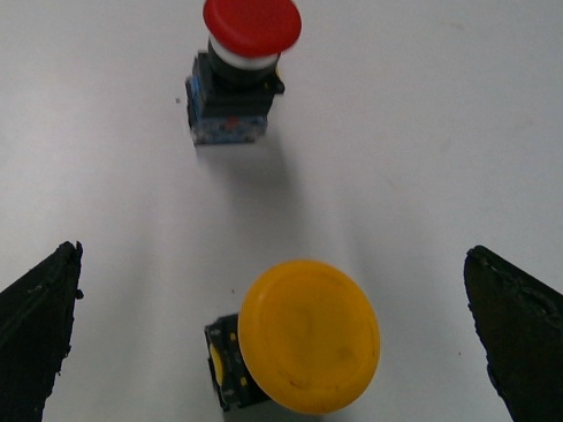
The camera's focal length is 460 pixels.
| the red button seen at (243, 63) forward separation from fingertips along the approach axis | 9.2 centimeters |
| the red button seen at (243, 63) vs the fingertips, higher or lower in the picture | higher |
